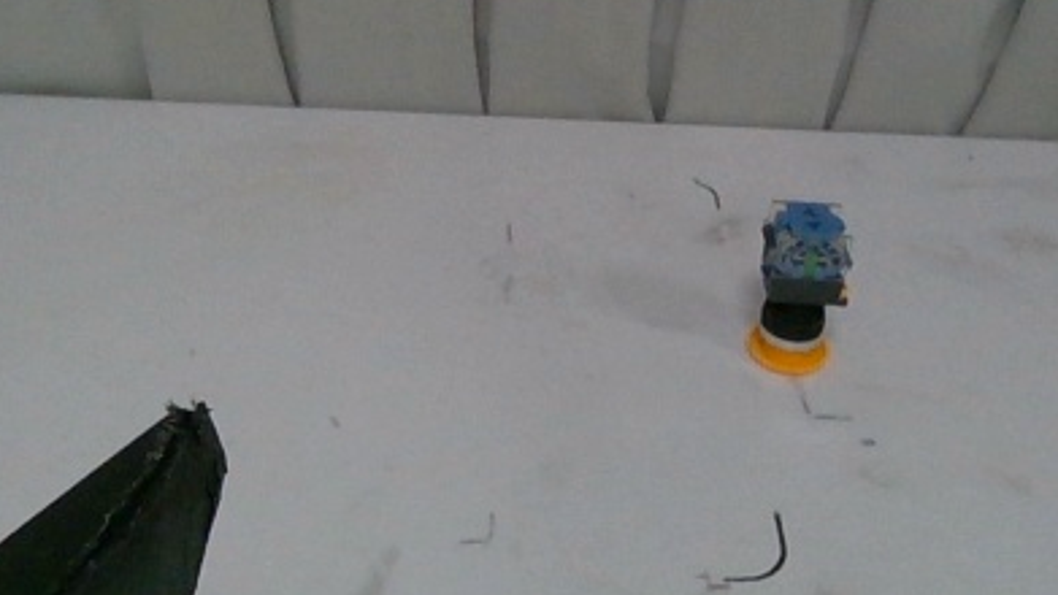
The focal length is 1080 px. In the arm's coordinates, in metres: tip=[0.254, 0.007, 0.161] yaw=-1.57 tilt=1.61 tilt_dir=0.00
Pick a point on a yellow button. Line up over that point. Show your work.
Yellow button: at (802, 298)
Where the gripper would land: below the image
Gap right in the image ≈ 0.118 m
Gap up in the image ≈ 0.327 m
Image right, in the arm's axes = (cos(yaw), sin(yaw)) = (cos(-1.57), sin(-1.57)) = (0.001, -1.000)
Image up, in the arm's axes = (-sin(yaw), cos(yaw)) = (1.000, 0.001)
Move = gap right × image right + gap up × image up = 0.118 × (0.001, -1.000) + 0.327 × (1.000, 0.001) = (0.327, -0.118) m
New position = tip + move = (0.254, 0.007) + (0.327, -0.118) = (0.581, -0.111) m
Length of the move = √(0.327² + (-0.118)²) = 0.348 m
Already lined up (within 0.02 m)? 0.348 ≥ 0.02, so no
